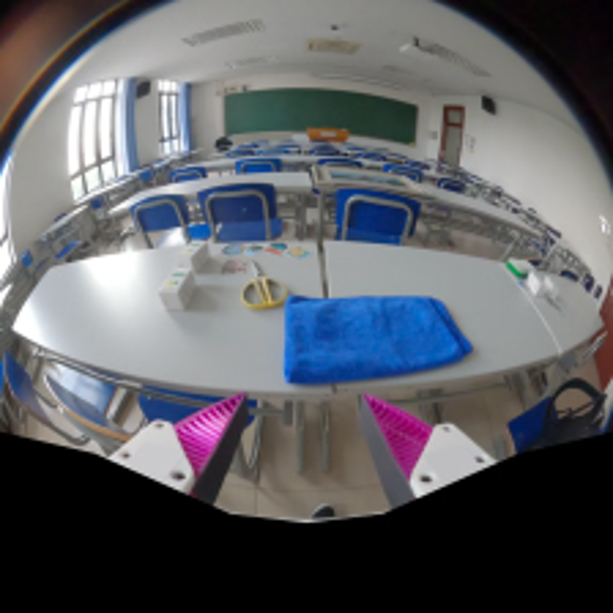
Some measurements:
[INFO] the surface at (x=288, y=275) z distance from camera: 18.9 inches
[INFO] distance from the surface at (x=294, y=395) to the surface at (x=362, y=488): 32.2 inches
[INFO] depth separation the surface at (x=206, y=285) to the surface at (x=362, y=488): 11.7 inches
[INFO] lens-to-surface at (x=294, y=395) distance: 11.5 inches
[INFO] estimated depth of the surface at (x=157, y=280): 18.1 inches
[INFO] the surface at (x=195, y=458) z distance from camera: 2.9 inches
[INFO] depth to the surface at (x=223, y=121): 195.1 inches
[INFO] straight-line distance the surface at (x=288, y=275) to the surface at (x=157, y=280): 11.8 inches
